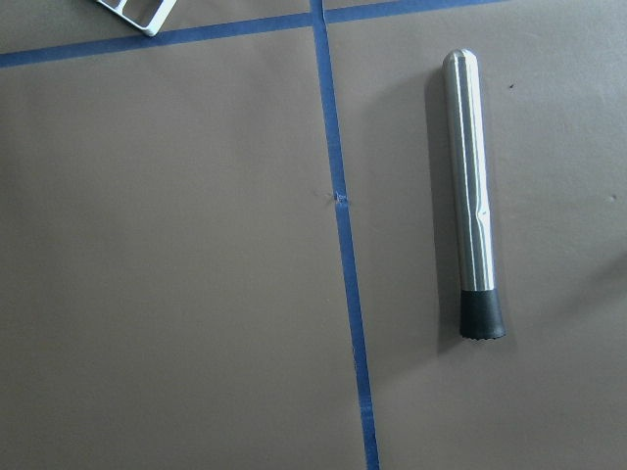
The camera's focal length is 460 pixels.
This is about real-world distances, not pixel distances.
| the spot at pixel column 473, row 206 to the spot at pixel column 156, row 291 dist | 0.25 m. |
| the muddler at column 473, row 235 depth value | 0.33 m. |
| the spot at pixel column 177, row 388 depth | 0.36 m. |
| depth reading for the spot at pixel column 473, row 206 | 0.33 m. |
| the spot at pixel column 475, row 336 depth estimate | 0.33 m. |
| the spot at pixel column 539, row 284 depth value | 0.35 m. |
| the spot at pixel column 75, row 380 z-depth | 0.36 m. |
